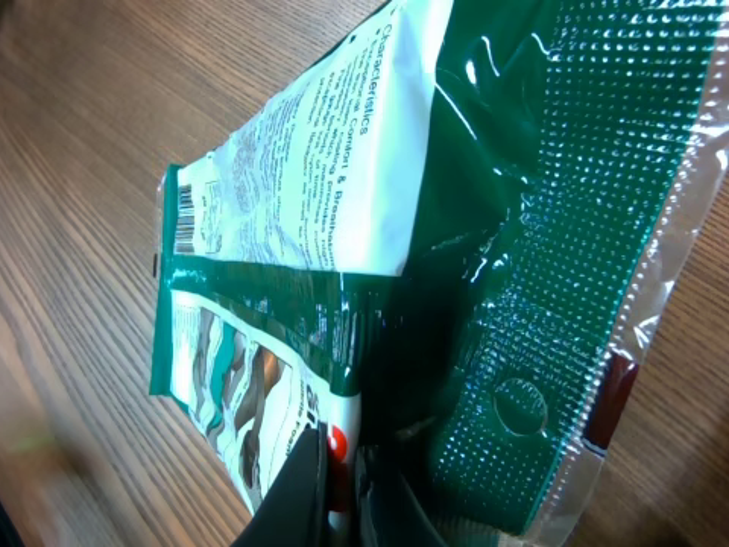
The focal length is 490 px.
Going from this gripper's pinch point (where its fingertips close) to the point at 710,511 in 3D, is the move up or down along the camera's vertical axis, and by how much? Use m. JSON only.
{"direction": "down", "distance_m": 0.053}

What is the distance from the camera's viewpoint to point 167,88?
1.004 feet

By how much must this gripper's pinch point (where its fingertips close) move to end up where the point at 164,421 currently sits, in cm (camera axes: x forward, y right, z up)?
(20.1, -11.8, -5.6)

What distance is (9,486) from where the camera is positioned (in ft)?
1.173

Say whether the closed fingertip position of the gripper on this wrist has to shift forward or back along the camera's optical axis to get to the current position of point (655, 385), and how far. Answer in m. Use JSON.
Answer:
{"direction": "forward", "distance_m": 0.100}

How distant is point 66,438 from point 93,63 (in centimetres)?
26.5

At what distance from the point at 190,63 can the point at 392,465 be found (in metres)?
0.297

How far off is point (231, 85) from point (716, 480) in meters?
0.296

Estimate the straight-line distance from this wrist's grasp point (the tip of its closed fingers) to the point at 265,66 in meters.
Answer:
0.243

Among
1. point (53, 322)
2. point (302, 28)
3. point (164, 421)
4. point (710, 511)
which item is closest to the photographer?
point (710, 511)

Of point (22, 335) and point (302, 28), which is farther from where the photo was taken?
point (22, 335)

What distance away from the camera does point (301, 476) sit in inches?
2.83

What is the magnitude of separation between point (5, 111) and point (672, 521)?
0.501 metres

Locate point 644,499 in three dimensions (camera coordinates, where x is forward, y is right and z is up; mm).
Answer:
(195, 108, -87)

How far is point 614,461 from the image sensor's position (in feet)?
0.651

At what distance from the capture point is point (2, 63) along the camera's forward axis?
0.384 metres

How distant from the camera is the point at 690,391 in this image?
19.0cm

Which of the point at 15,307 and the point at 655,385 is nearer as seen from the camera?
the point at 655,385

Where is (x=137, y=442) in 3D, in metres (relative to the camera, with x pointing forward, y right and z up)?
(0.305, -0.144, -0.107)

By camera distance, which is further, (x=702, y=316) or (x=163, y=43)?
(x=163, y=43)

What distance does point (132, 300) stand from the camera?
31.1cm

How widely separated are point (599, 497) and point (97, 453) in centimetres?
29.8

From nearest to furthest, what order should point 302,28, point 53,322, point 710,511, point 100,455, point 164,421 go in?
point 710,511
point 302,28
point 164,421
point 100,455
point 53,322

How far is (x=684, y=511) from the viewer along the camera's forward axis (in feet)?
0.621

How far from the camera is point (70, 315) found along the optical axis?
0.336 meters

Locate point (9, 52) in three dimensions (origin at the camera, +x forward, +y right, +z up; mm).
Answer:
(381, -287, 179)

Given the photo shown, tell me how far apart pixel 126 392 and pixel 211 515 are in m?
0.096
